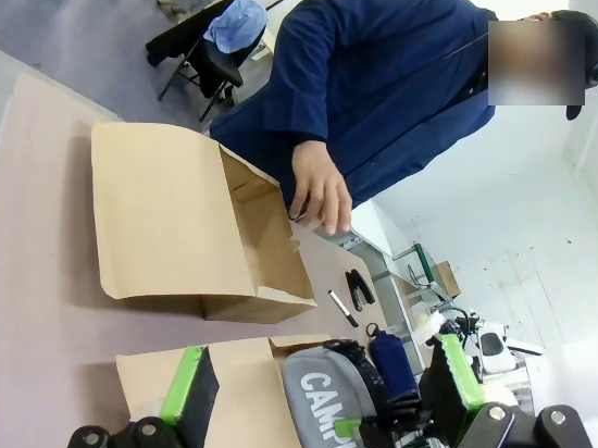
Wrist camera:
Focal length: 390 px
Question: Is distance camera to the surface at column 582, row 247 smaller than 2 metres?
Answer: Nope.

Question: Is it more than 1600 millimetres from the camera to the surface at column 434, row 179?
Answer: Yep.

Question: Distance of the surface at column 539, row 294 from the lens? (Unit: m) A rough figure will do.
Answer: 2.93 metres, roughly.

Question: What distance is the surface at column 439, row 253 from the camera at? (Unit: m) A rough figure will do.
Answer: It's 3.56 metres away.

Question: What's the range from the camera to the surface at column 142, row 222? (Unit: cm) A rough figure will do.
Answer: I'd say 40 centimetres.

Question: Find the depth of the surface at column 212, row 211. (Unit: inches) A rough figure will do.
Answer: 19 inches or so.

